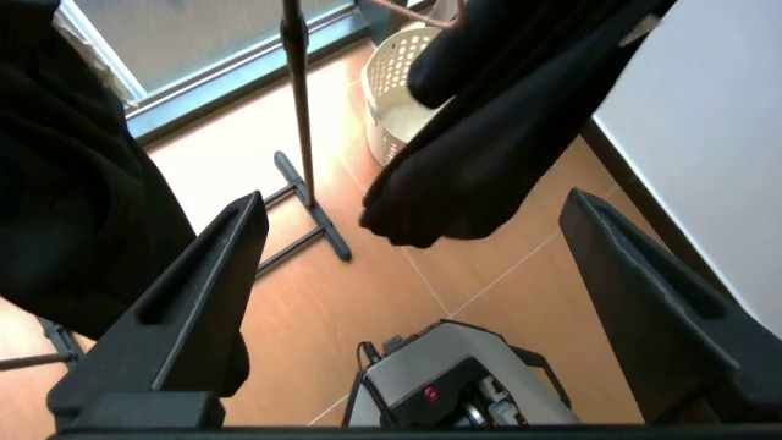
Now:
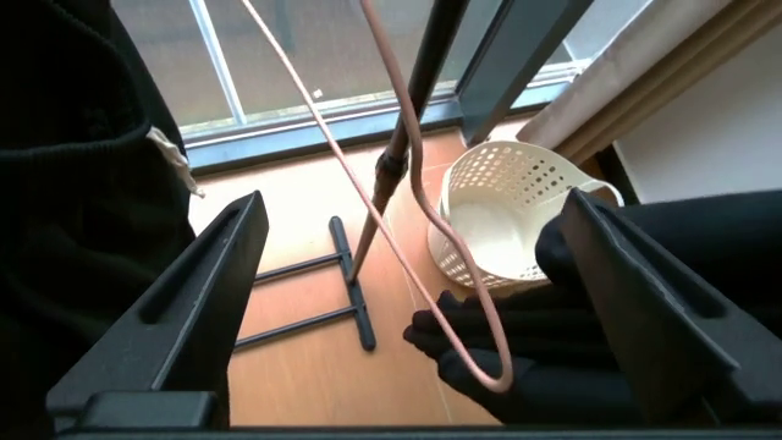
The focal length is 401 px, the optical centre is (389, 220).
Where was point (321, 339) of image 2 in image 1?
[301, 263]
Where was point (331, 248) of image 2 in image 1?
[284, 181]
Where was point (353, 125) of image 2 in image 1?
[266, 60]
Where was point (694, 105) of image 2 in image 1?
out of view
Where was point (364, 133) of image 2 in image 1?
[279, 67]
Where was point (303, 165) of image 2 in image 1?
[231, 113]
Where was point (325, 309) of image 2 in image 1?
[295, 237]
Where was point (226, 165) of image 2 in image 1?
[155, 133]
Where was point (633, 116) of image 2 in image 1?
out of view
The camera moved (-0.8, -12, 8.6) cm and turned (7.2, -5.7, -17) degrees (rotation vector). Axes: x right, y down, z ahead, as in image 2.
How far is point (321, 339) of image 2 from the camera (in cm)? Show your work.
Same point in image 1: (301, 263)
Lens distortion: small
Corrected for the turn = (301, 263) rotated by (-7.2, 5.7, 17) degrees = (324, 291)
Parallax in y = 291 - 339 = -48 px
Pixels from centre = 291 - 220 = 71 px
Depth = (focal length × move down - pixels from centre × move ahead) / parallax = (401 × (-12) - 71 × 8.6) / (-48) = (-4812 - 610.6) / (-48) = -5422.6 / (-48) = 113.0 cm
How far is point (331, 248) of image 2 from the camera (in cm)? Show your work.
Same point in image 1: (284, 181)
Lens distortion: small
Corrected for the turn = (284, 181) rotated by (-7.2, 5.7, 17) degrees = (334, 209)
Parallax in y = 209 - 248 = -39 px
Pixels from centre = 209 - 220 = -11 px
Depth = (focal length × move down - pixels from centre × move ahead) / parallax = (401 × (-12) - (-11) × 8.6) / (-39) = (-4812 - (-94.6)) / (-39) = -4717.4 / (-39) = 121.0 cm
